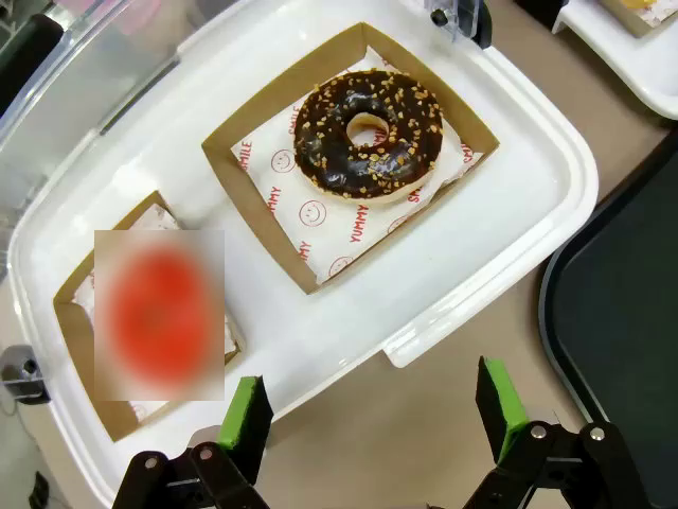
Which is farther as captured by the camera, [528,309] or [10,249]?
[10,249]

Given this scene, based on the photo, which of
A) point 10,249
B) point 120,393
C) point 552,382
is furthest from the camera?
point 10,249

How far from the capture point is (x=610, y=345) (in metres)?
0.20

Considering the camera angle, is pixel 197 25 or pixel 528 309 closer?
pixel 528 309

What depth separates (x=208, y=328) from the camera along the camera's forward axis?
0.23m

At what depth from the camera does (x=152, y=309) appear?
23.0 cm

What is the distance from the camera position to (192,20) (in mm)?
256

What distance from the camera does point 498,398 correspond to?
0.11 m

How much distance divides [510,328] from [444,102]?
148mm

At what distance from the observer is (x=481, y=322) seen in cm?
22.5

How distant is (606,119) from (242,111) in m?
0.27

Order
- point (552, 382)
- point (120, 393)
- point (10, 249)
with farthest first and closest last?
point (10, 249) > point (120, 393) > point (552, 382)

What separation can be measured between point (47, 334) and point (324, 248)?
0.929 feet

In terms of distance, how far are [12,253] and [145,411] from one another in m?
0.23

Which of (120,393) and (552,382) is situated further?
(120,393)

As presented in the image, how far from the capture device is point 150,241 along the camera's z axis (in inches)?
9.88

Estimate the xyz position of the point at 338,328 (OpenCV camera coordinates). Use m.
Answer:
(0.000, 0.042, 0.236)

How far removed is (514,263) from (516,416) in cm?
12.5

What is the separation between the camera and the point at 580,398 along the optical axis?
0.647ft

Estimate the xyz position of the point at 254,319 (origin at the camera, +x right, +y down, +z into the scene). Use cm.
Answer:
(-5.6, 3.9, 25.0)

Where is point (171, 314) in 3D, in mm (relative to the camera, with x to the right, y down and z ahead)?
(-107, 34, 227)

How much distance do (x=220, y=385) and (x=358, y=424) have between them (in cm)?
9.6

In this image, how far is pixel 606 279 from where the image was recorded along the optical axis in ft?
0.69
